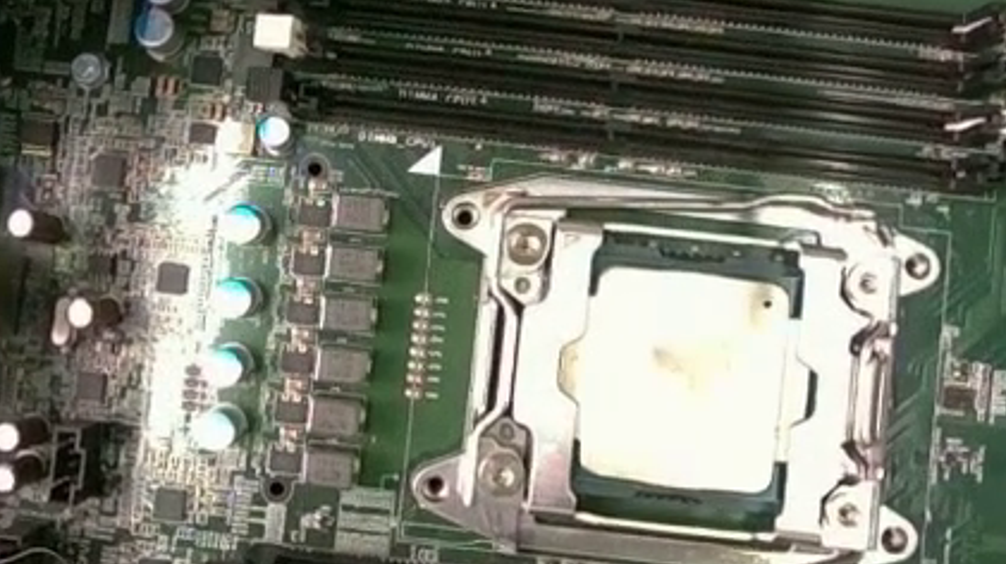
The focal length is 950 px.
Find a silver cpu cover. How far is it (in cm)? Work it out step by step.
Position in the image: (684, 362)
Opposite edges: (474, 360), (888, 393)
Apparent size = sqrt((888 - 474)^2 + (393 - 360)^2) = 415 px
Physical size: about 8.3 cm
Distance from the camera = focal length * physical size / apparent size = 950 * 8.3 / 415 = 19.0 cm
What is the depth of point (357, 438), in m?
0.194
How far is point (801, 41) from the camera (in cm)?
19.6
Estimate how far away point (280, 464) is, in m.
0.194
